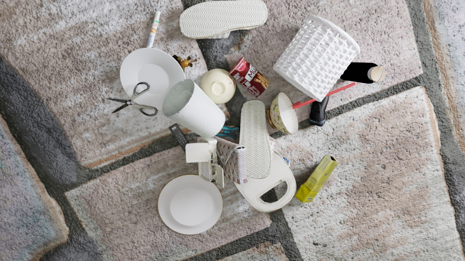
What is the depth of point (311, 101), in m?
1.079
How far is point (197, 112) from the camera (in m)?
0.964
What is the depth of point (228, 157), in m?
1.041
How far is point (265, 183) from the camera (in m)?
1.079
